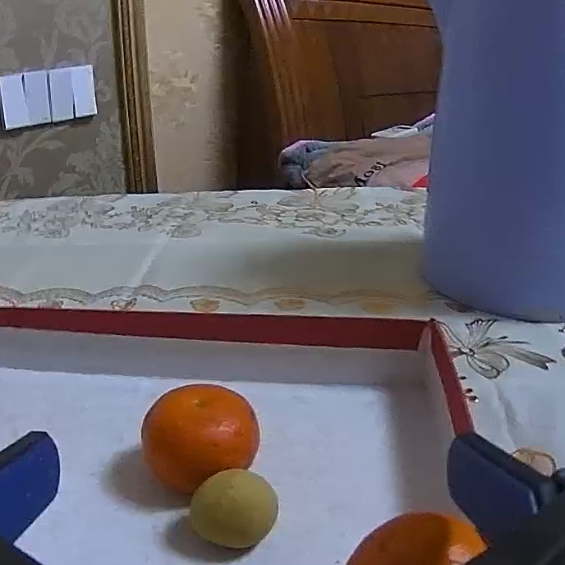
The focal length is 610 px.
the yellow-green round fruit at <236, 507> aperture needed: 28 mm
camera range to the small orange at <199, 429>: 210 mm
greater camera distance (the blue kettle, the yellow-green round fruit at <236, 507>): the blue kettle
